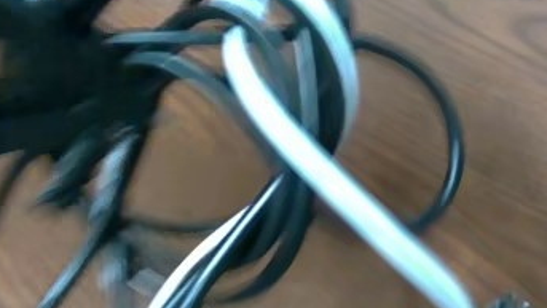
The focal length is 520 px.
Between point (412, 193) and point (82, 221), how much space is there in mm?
242

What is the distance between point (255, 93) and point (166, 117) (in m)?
0.340

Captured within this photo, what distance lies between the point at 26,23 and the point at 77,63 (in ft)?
0.043

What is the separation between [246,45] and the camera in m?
0.115

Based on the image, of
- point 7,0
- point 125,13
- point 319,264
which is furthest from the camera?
point 125,13

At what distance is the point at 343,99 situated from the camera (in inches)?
4.50

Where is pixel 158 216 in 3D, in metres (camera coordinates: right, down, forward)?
(-0.083, 0.046, 0.383)

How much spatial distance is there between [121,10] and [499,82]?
370mm

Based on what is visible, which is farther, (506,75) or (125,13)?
(125,13)

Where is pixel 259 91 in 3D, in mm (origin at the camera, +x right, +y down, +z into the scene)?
(-3, -13, 112)

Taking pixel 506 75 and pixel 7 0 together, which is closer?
pixel 7 0

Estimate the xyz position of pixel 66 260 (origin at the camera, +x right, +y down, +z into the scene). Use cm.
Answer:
(-14.7, 7.7, 37.6)

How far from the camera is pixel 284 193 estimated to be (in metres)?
0.120

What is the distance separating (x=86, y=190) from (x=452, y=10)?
1.315ft

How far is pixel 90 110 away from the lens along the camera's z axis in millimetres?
131

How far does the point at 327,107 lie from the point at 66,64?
61 millimetres

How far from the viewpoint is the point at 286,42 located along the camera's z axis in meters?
0.114

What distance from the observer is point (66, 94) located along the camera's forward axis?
4.99 inches

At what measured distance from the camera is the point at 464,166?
0.361 metres

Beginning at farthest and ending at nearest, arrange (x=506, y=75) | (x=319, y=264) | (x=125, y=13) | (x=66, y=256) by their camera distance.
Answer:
(x=125, y=13), (x=506, y=75), (x=66, y=256), (x=319, y=264)

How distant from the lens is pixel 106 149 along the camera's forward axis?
0.449ft

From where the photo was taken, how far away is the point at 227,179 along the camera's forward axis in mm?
392

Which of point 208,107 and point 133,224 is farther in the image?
point 208,107
